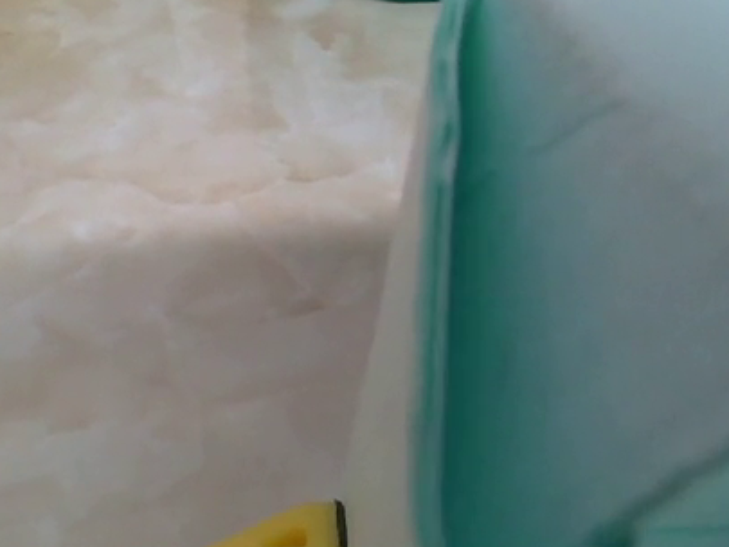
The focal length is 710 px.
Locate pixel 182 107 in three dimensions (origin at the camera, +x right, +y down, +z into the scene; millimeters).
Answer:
(-54, -49, 210)

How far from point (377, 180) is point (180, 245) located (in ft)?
0.183

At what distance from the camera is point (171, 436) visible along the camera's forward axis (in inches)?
5.59

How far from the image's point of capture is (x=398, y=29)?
0.803 ft

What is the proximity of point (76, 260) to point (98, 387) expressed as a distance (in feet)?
0.123

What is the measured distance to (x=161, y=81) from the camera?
8.57 inches

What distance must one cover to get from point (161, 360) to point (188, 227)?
0.131ft

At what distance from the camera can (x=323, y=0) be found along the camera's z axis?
0.254m

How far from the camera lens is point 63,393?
0.481 ft

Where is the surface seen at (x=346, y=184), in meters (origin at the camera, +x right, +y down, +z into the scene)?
(-0.005, -0.024, 0.193)

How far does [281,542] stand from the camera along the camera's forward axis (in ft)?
0.263

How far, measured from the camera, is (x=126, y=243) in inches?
6.87

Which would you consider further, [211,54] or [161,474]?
[211,54]

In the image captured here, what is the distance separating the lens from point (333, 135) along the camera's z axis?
0.675 ft

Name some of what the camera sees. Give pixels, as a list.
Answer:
- paper box [661,247]

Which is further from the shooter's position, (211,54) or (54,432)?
(211,54)

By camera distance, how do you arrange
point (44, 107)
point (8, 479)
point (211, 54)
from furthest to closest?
point (211, 54)
point (44, 107)
point (8, 479)

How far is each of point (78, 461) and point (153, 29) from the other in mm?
154
